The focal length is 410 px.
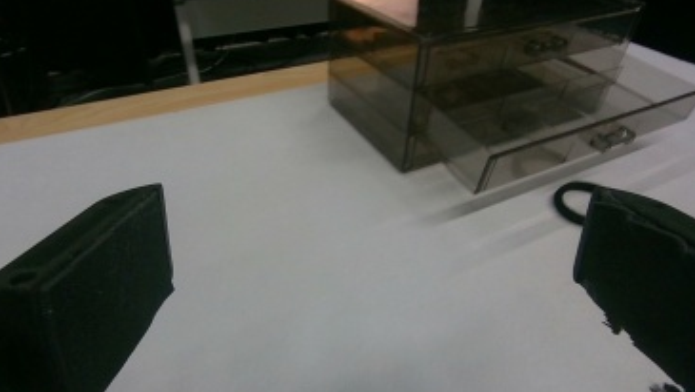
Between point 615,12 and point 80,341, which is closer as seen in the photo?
point 80,341

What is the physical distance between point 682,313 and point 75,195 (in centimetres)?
34.3

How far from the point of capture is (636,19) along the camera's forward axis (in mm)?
358

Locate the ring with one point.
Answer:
(574,200)

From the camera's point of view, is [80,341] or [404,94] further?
[404,94]

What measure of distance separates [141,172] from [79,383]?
0.951 ft

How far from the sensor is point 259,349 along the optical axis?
21.1 cm

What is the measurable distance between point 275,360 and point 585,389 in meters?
0.150

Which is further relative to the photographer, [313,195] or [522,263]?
[313,195]

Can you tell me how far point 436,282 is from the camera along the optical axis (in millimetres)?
248

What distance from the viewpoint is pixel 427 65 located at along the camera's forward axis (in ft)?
0.903

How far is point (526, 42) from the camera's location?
1.016ft

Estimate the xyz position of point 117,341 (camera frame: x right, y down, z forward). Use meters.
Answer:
(-0.039, 0.025, 0.069)

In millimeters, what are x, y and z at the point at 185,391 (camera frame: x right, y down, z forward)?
(-76, 92, 193)

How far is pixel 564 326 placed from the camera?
0.228m

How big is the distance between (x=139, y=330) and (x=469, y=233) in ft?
0.778

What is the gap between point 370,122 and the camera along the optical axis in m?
0.347

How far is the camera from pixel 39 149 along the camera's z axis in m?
0.339
